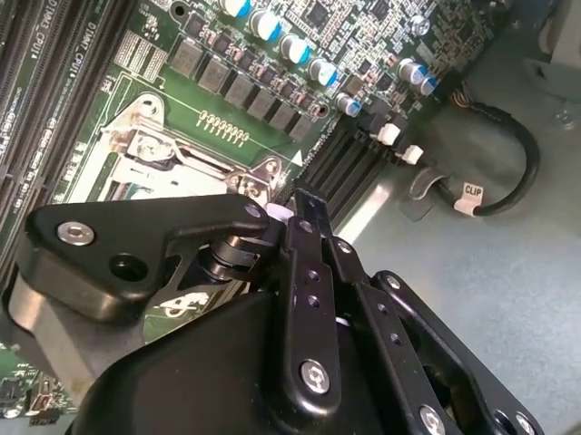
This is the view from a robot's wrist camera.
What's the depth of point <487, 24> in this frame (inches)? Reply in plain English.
The distance between the lens and point <487, 24> is 6.3 inches.
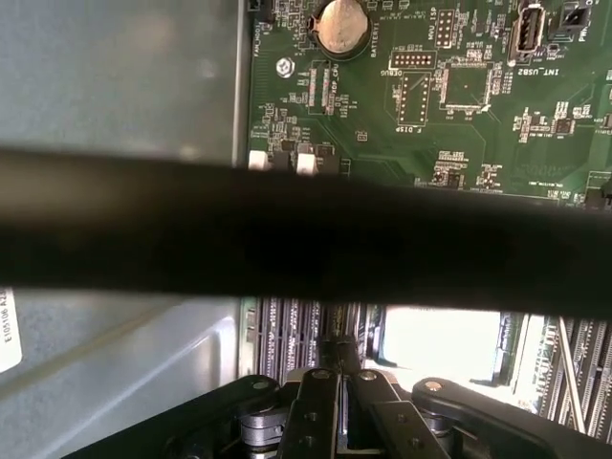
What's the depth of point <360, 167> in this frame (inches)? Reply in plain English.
The distance between the lens and point <360, 167> is 6.1 inches.
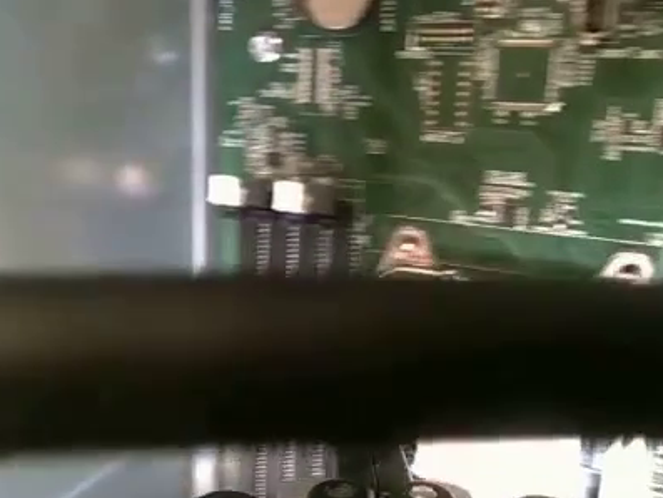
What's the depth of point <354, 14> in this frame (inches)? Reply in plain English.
The distance between the lens and point <354, 14> is 6.7 inches.
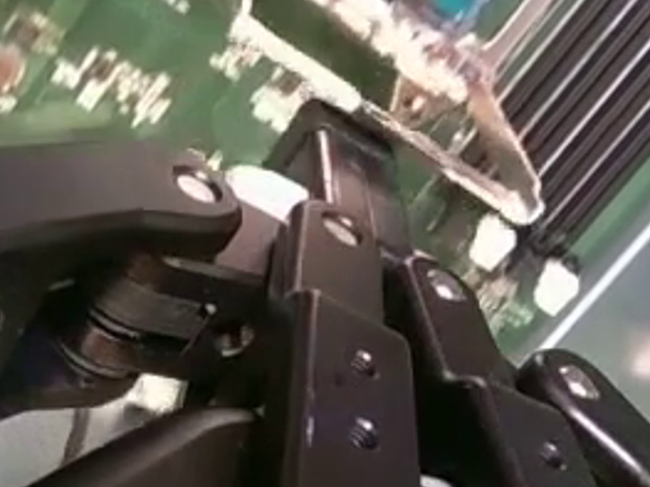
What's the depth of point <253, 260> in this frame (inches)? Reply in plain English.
The distance between the lens and point <253, 260> is 4.5 inches.
